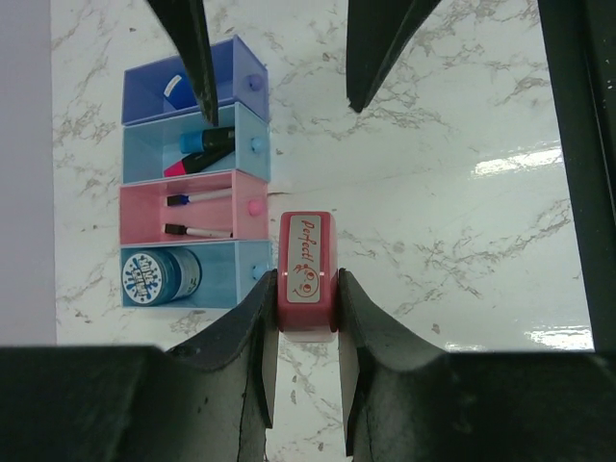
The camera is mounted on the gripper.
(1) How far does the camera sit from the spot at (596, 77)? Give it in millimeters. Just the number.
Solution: 361
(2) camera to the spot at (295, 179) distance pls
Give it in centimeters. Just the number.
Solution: 45.9
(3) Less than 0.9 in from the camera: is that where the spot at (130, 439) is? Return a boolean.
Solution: false
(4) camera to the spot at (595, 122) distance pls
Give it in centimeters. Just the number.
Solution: 35.9
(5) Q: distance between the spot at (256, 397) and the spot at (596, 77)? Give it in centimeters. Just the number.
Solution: 44.0
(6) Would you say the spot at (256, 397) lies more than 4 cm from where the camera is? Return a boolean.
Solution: true
